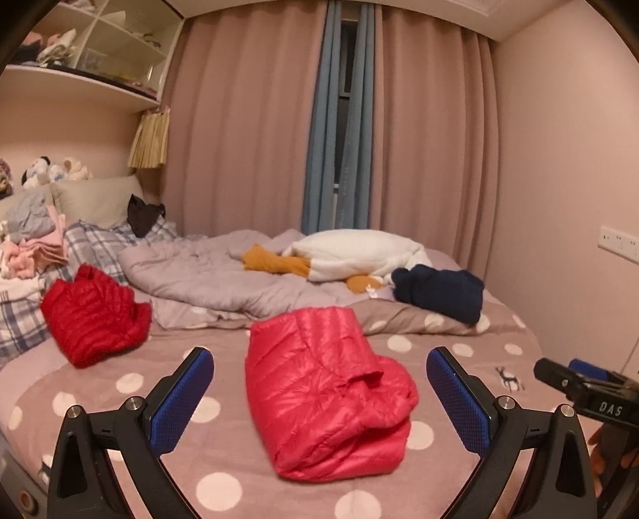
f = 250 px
* **estimated 3D distance, the point at x=370, y=191 to the rumpled grey duvet seen at x=208, y=277:** 1008 mm
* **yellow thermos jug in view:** No
* **pixel of the navy garment:** x=438, y=289
* **polka-dot bed cover position in the image:** x=129, y=384
* **depth reading for the point at x=317, y=196:** 1456 mm
* **the point at x=144, y=349 distance from viewpoint:** 512 mm
